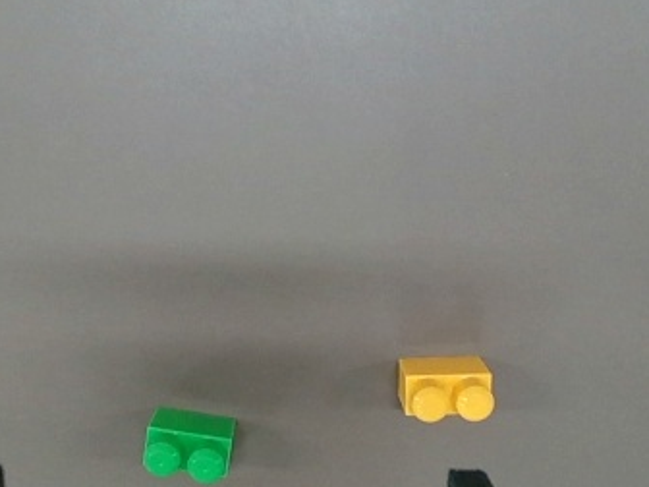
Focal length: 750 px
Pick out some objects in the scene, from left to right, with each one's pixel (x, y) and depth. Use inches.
- green toy brick: [201, 445]; 21.3 in
- yellow toy brick: [429, 389]; 20.7 in

